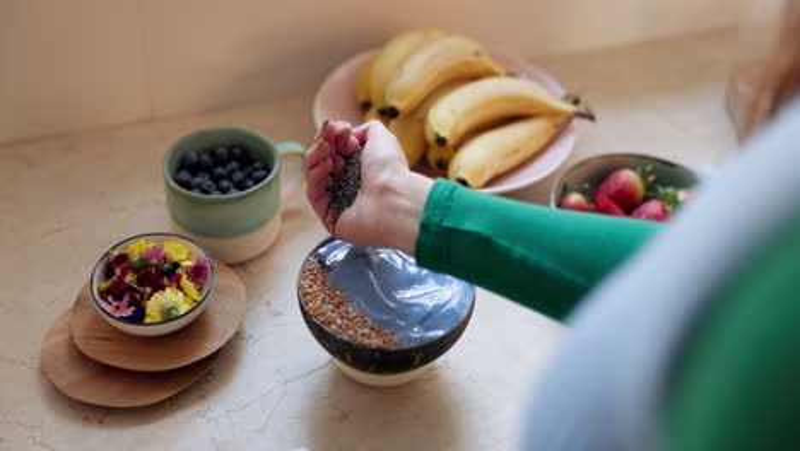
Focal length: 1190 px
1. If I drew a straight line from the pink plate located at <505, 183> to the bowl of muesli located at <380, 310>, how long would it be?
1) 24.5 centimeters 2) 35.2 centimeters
1
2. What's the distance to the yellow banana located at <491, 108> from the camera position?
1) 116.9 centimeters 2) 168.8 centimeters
1
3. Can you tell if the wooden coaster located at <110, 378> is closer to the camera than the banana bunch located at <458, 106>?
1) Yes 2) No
1
